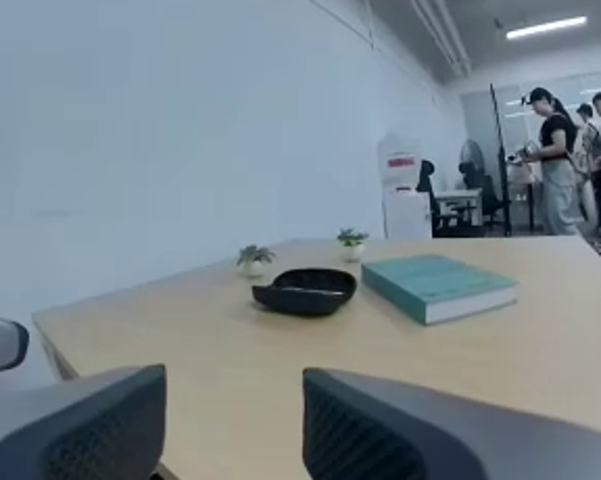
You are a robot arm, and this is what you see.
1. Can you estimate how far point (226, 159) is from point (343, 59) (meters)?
1.48 meters
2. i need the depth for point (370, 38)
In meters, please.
2.59 meters
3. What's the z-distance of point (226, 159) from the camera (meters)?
1.13 meters
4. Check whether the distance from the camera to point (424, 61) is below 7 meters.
Yes
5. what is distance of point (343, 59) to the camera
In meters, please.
2.07 meters
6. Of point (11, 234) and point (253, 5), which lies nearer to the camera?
Point (11, 234)
